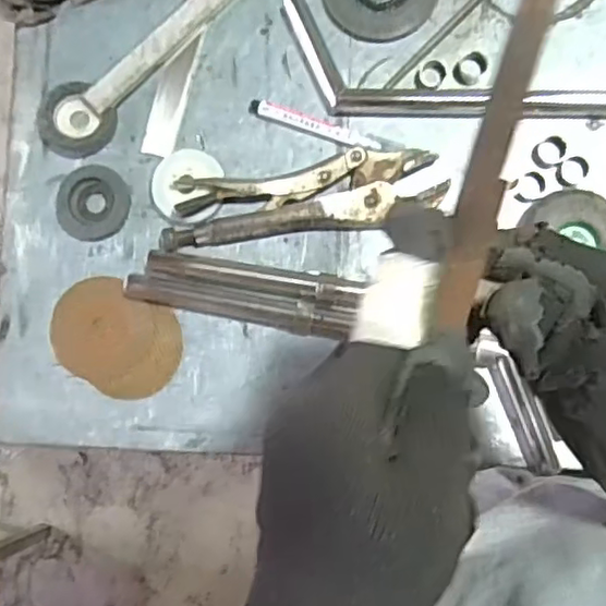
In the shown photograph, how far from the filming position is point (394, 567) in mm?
243

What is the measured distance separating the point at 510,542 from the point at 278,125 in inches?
14.38

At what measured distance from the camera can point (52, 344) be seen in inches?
22.36

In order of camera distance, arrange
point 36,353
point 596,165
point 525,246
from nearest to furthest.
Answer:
point 525,246 → point 596,165 → point 36,353

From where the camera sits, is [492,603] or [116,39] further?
[116,39]

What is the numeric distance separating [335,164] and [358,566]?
0.36 m

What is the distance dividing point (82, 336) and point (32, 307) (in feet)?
0.17

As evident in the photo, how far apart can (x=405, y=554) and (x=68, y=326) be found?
403 millimetres

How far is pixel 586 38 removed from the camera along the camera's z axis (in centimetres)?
53.8

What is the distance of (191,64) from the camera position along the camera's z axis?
1.897 feet

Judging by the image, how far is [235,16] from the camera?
0.58 m

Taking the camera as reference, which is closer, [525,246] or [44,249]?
[525,246]

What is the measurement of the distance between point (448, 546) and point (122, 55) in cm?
49.9

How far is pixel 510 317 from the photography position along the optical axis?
0.889 feet

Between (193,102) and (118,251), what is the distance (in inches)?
5.47

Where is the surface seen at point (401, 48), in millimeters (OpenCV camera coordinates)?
(81, -209, 557)

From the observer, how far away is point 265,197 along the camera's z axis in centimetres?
54.7

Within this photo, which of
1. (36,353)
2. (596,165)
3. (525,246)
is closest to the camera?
(525,246)

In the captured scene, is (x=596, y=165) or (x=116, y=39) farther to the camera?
(x=116, y=39)

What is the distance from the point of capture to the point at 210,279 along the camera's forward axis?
0.56 metres

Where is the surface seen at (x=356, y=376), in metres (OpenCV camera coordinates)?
(0.020, 0.027, 0.249)

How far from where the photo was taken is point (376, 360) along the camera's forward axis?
25.0 cm

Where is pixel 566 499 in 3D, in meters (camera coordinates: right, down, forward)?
(0.145, 0.108, 0.367)
